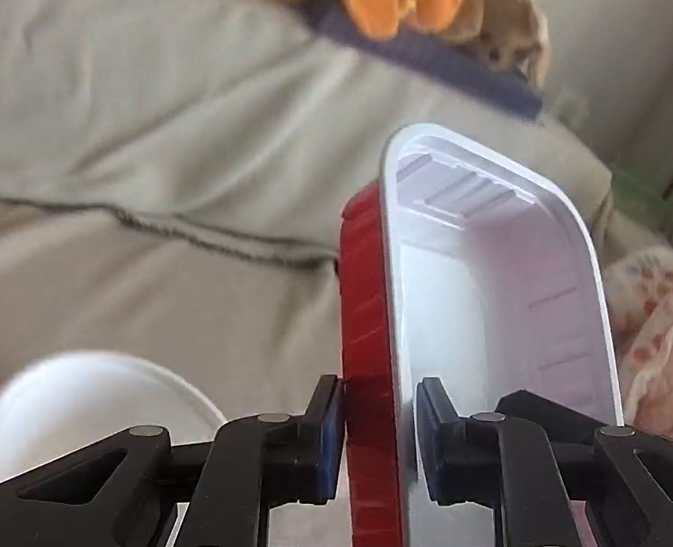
distance from camera to the spot at (289, 275)? Tell me briefly. -> Around 70.5 cm.
Find out if the spot at (588, 341) is farther than 9 cm from the camera
Return a boolean. -> true
How far back from the lens is the spot at (465, 48)? Tell me briefly. -> Roughly 66.9 cm.
Range to the spot at (25, 31)? Tell me briefly. -> Close to 52.0 cm.
How far from the camera would you say the spot at (373, 469) is? Tell me briefly. -> Roughly 12.9 cm from the viewpoint.
Say whether the spot at (234, 73) is located less than 40 cm from the camera that shot this. Return a boolean. -> false
What distance is the spot at (538, 196) from the camera at? Tell me briefly. -> The depth is 20.8 cm.
Can you estimate how far the spot at (588, 341) is from the spot at (234, 73)? Tell me briefly. -> It's about 53.6 cm.
